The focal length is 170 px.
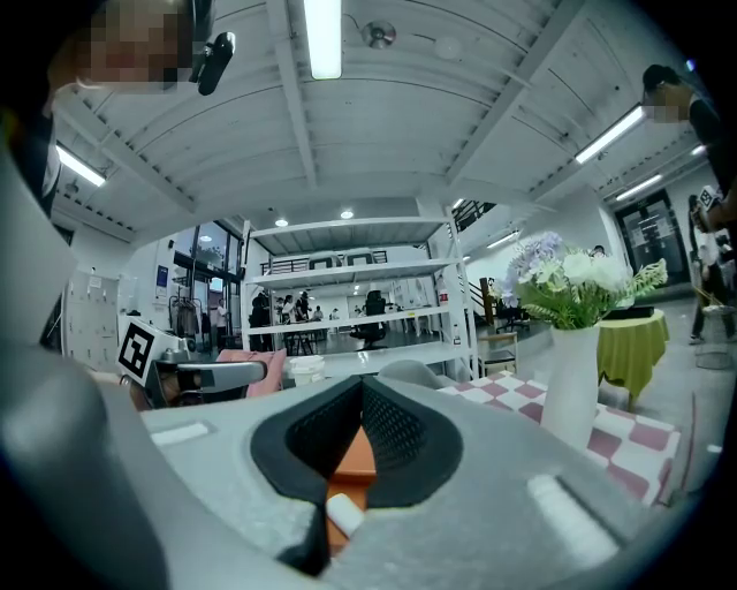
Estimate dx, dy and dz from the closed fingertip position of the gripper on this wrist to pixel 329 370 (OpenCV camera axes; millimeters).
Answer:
(-279, 603, 1240)

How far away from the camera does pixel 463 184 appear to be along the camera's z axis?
7.455ft

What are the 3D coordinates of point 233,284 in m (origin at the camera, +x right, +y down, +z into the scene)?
(-5.252, -0.277, 5.995)

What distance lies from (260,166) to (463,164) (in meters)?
2.543

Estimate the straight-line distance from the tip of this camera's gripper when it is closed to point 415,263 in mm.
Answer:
1469

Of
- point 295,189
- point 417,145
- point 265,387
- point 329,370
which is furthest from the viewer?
point 295,189

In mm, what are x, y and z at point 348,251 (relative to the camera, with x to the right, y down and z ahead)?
(-156, -376, 1638)

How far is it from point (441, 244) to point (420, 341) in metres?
2.400

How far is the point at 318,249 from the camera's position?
2012 millimetres

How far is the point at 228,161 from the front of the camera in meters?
1.446

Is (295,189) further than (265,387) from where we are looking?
Yes

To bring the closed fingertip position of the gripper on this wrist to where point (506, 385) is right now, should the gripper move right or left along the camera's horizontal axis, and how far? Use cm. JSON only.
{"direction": "right", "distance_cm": 46.9}

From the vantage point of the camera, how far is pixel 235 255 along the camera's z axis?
6.230 metres

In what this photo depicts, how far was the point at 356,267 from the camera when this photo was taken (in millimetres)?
1421

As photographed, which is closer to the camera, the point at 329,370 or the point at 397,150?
the point at 329,370

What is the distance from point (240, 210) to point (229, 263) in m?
5.216

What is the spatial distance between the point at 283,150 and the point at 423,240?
1.972 m

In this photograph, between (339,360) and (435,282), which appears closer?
(339,360)

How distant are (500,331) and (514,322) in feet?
1.178

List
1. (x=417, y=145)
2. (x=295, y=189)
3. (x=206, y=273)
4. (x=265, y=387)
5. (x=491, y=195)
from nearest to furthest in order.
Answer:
(x=265, y=387) < (x=417, y=145) < (x=295, y=189) < (x=491, y=195) < (x=206, y=273)

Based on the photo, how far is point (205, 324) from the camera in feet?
13.096

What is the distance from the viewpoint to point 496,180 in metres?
2.240

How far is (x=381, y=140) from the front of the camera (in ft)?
5.304

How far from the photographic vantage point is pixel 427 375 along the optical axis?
0.774 metres

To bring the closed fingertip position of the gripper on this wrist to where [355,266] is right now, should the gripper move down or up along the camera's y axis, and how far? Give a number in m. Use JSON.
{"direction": "up", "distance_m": 0.253}

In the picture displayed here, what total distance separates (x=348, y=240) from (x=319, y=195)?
2.853ft

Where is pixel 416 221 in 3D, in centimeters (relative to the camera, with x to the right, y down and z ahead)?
(48.4, -64.9, 153.3)
